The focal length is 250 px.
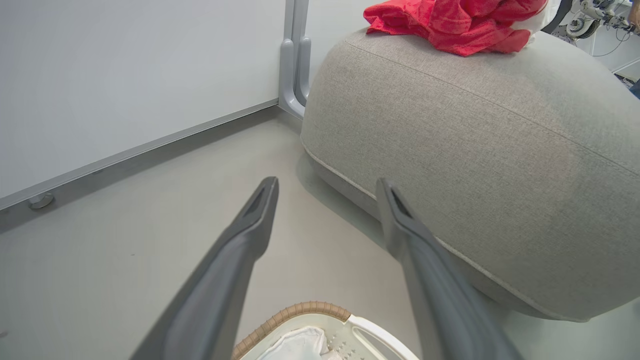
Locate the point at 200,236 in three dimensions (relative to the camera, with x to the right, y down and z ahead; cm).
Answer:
(-22.1, 11.8, 44.1)

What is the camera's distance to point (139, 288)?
0.36 m

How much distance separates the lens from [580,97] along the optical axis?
0.29 m

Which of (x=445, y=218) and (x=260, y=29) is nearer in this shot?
(x=445, y=218)

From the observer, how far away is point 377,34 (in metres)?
0.38

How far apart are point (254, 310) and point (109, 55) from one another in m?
0.46

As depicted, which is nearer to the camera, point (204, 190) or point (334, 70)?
point (334, 70)

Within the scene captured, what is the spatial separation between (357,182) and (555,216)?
0.885ft

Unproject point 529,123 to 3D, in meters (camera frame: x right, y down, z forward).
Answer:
(0.246, -0.057, 0.279)

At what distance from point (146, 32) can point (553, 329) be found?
0.90m

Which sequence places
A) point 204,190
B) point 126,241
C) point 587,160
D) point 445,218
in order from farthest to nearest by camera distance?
point 204,190
point 126,241
point 445,218
point 587,160

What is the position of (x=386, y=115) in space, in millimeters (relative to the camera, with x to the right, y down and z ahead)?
(96, -83, 353)

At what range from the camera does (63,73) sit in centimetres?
32.9

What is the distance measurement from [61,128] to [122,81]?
119 millimetres

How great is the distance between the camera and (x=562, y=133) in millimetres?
267

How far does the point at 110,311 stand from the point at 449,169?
1.704 ft

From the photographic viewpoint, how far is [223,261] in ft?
0.22

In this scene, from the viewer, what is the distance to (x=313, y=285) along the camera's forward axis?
41.4 cm

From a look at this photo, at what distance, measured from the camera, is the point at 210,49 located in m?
0.48

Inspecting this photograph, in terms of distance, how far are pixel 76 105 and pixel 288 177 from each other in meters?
0.40

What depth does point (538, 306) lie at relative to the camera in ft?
1.09

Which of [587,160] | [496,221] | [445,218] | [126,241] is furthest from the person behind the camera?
[126,241]
